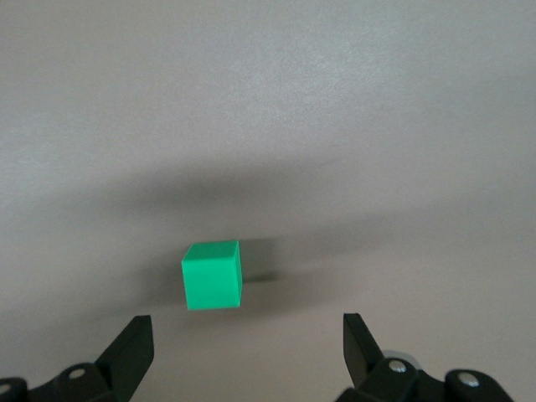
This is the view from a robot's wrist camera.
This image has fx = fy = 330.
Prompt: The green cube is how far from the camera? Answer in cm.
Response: 20.5 centimeters

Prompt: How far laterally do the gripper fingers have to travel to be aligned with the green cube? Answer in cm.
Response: 2.6 centimeters left

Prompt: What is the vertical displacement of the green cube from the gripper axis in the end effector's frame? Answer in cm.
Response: 1.6 centimeters up

